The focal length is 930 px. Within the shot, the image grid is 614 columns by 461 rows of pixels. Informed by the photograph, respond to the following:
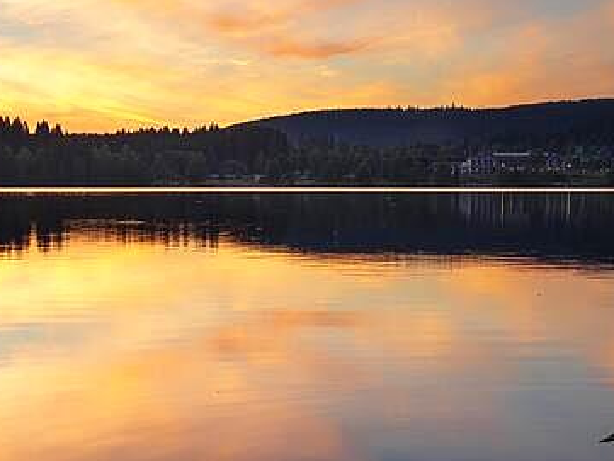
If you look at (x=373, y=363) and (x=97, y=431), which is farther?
(x=373, y=363)

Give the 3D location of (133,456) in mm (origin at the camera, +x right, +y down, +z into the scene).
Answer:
(-3259, 4254, 17064)

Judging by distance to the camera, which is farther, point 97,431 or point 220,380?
point 220,380

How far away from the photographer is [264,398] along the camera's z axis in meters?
21.9

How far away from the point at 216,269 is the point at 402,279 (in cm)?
1070

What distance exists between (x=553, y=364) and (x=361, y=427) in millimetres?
9296

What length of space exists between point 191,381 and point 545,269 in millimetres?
34507

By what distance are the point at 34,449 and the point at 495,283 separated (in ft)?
108

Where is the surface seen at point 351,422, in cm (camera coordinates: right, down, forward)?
(91, 410, 1975)

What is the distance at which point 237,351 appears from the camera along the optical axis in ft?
91.4

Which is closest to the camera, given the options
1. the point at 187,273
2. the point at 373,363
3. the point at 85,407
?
the point at 85,407

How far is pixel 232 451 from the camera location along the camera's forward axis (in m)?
17.5

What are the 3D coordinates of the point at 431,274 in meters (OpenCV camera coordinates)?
(6.52, 2.47, 50.62)

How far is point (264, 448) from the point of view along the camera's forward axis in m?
17.8

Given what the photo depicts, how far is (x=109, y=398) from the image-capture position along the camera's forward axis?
71.0 feet

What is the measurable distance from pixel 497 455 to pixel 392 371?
7.69 meters

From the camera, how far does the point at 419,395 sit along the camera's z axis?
73.7ft

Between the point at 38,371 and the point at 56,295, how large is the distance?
55.0ft

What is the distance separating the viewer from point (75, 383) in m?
23.3

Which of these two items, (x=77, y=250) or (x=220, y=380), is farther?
(x=77, y=250)

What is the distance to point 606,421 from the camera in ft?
67.4

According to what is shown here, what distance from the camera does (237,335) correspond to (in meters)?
30.6

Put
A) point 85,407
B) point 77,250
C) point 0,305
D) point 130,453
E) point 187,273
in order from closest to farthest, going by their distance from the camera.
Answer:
point 130,453 < point 85,407 < point 0,305 < point 187,273 < point 77,250
